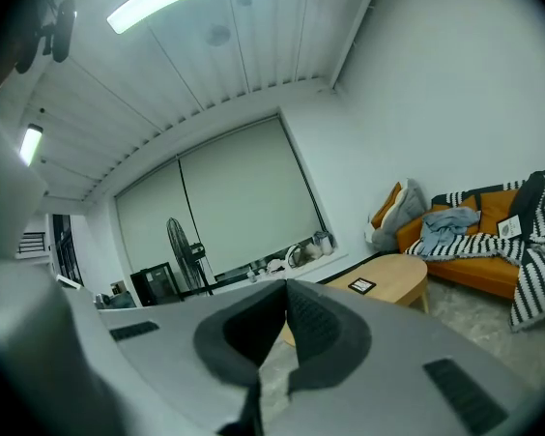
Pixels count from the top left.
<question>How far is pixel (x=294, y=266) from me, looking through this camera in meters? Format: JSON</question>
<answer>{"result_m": 1.80}</answer>
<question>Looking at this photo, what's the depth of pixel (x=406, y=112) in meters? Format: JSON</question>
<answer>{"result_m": 0.92}</answer>
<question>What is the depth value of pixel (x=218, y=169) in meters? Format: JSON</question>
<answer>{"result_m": 2.03}</answer>
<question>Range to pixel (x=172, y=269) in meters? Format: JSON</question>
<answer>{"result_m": 2.06}</answer>
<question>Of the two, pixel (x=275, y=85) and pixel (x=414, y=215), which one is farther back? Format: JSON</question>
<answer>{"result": "pixel (x=275, y=85)"}</answer>
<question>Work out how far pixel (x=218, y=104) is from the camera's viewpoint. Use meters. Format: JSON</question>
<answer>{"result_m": 1.76}</answer>
